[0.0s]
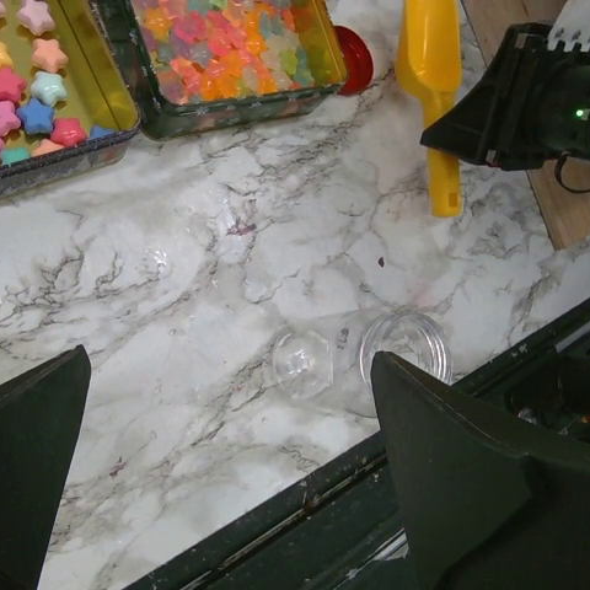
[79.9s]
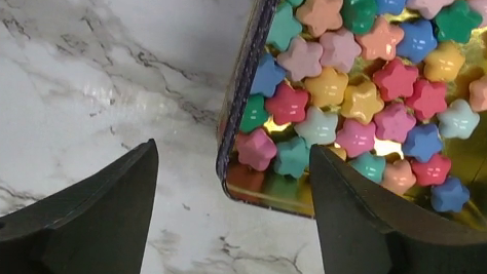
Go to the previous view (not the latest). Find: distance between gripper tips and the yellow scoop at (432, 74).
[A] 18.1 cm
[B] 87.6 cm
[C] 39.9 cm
C
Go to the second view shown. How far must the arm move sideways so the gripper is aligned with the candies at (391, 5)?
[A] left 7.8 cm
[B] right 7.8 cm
B
